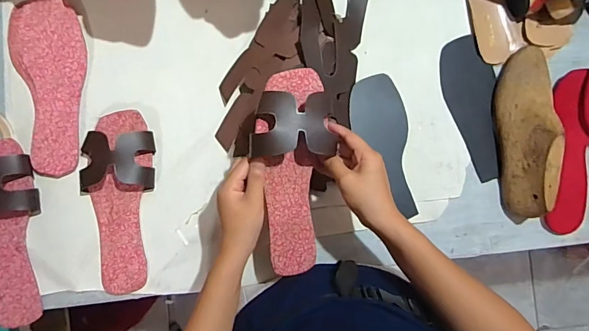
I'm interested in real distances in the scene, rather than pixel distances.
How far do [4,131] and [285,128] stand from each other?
40.4 cm

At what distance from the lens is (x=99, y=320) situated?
1.183m

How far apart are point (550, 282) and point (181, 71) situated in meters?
1.416

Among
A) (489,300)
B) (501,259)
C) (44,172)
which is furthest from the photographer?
(501,259)

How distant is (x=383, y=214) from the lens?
425 mm

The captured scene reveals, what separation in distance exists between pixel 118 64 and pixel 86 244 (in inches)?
9.99

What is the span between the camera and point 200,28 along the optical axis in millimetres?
573

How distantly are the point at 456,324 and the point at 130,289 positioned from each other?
0.404 metres

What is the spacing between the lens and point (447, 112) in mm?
571

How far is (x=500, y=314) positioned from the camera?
1.309ft

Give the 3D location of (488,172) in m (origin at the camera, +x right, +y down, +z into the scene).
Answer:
(0.282, 0.011, 0.575)

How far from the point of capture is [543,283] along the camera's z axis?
135.7cm

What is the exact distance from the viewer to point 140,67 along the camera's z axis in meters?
0.563

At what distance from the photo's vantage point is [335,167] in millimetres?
443

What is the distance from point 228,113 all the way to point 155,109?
0.337 ft

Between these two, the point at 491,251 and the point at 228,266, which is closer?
the point at 228,266

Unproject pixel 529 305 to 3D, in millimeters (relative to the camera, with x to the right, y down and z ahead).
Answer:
(799, 476, 1341)

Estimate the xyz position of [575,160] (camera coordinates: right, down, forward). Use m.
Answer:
(0.410, -0.008, 0.576)

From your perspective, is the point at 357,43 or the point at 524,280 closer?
the point at 357,43

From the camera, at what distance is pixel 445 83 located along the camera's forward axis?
57.8 cm

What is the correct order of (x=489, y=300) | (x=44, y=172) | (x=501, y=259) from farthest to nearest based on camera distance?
1. (x=501, y=259)
2. (x=44, y=172)
3. (x=489, y=300)

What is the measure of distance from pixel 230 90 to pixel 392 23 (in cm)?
25.6
